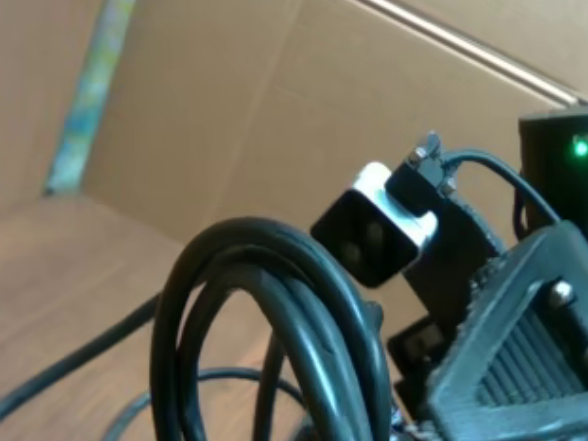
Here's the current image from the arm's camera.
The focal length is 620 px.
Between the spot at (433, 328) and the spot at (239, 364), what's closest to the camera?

The nearer one is the spot at (433, 328).

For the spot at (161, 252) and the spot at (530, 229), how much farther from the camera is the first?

The spot at (161, 252) is farther by 61.6 cm.

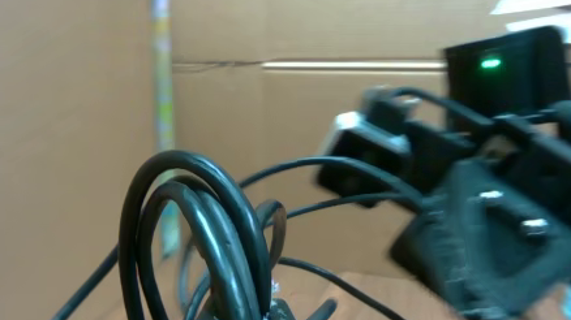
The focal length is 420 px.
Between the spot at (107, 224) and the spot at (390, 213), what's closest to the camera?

The nearer one is the spot at (107, 224).

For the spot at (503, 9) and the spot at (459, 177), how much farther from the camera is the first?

The spot at (503, 9) is farther by 53.8 cm.

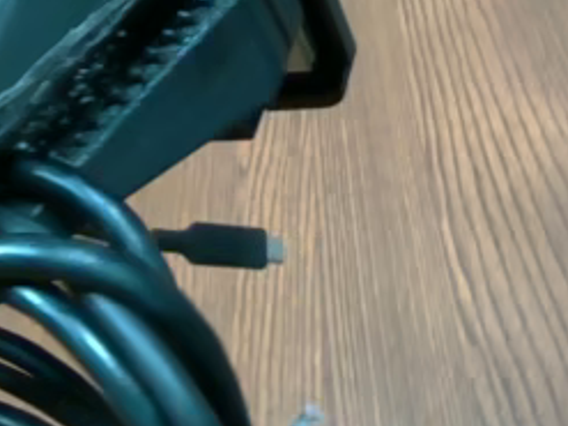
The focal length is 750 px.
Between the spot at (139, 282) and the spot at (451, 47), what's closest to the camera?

The nearer one is the spot at (139, 282).

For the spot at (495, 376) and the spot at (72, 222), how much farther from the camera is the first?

The spot at (495, 376) is farther by 32.8 cm.

